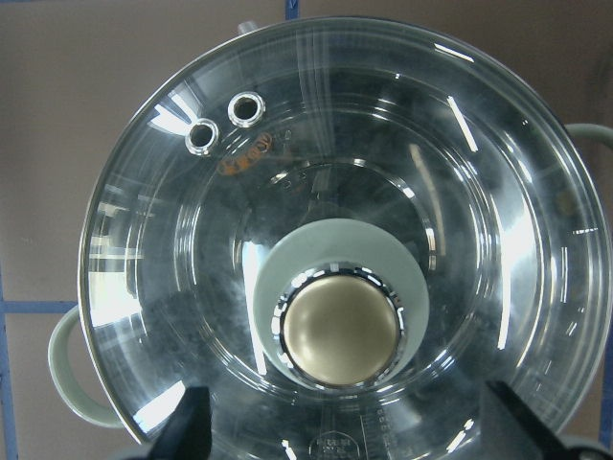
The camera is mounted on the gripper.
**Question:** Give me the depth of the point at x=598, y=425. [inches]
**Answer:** Roughly 14 in from the viewpoint.

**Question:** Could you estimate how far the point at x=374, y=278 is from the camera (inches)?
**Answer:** I'd say 6 in.

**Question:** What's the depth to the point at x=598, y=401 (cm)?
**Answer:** Depth: 34 cm.

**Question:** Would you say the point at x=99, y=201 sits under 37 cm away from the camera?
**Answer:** Yes

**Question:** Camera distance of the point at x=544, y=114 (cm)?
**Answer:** Roughly 19 cm from the viewpoint.

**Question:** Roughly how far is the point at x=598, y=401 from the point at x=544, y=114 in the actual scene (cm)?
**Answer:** My estimate is 27 cm.

